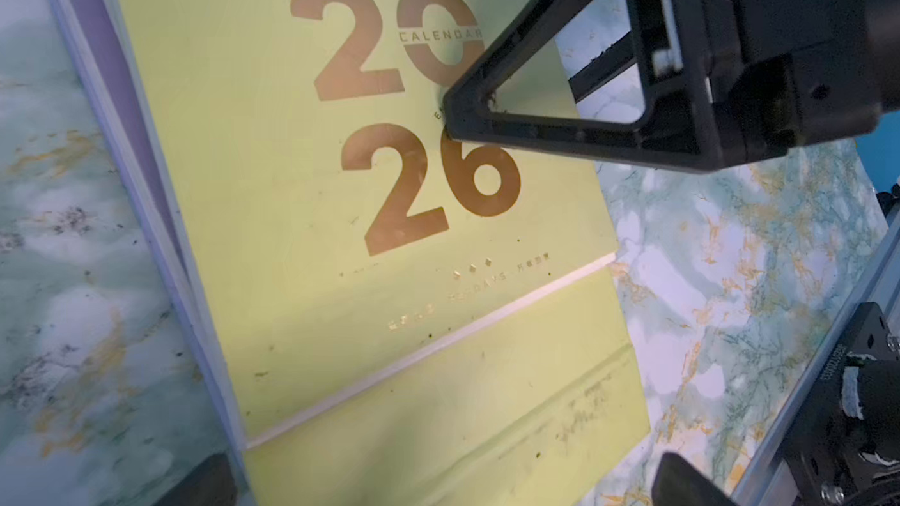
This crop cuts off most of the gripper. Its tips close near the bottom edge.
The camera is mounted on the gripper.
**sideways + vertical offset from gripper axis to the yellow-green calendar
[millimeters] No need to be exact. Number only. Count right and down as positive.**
[-12, -22]

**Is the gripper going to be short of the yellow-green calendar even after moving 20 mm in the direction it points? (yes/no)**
yes

